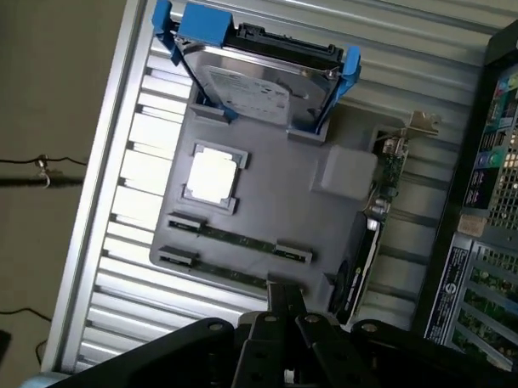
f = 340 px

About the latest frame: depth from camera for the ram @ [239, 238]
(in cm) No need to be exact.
33 cm

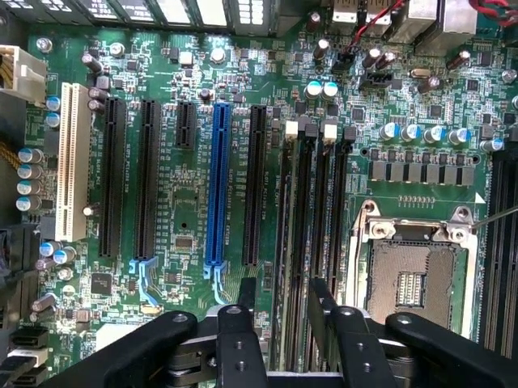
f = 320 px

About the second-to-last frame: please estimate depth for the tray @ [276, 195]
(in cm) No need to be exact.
34 cm

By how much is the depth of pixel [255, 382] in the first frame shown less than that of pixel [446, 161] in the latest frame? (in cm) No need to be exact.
11 cm

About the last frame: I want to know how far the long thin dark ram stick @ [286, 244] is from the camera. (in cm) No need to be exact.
19 cm

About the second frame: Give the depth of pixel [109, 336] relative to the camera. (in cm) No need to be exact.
18 cm

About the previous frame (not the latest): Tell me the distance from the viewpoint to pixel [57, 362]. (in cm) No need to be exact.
36 cm

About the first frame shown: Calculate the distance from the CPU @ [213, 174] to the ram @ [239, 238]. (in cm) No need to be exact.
7 cm

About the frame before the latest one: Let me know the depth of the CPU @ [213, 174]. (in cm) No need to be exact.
33 cm

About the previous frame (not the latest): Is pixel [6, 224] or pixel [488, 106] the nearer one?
Pixel [488, 106]

